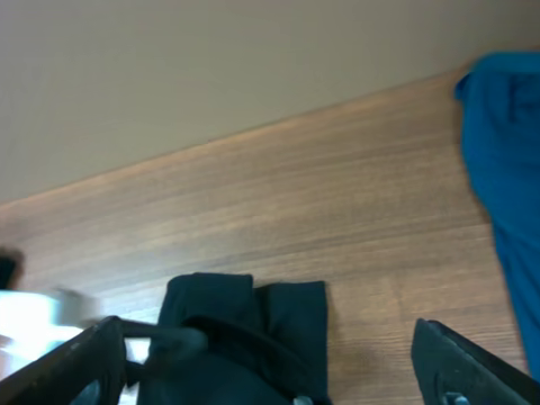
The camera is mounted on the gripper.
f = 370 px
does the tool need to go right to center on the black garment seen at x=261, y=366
no
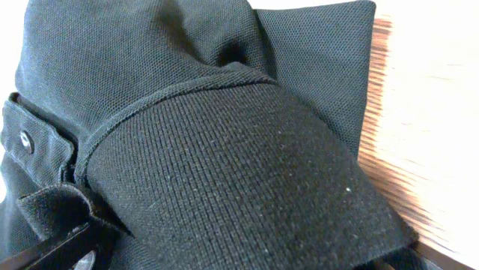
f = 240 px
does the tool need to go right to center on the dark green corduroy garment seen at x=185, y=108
no
